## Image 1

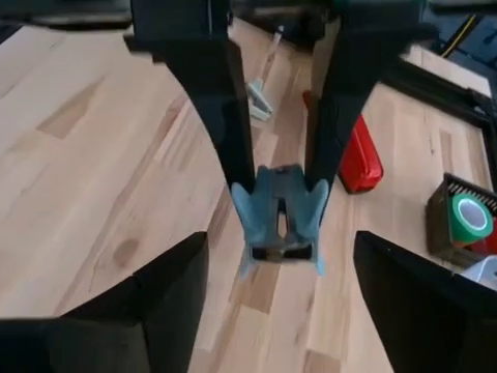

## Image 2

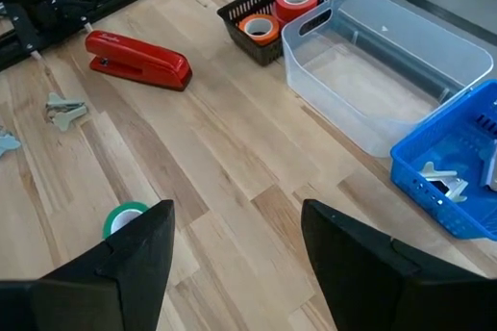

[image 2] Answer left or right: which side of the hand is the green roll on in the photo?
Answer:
Left
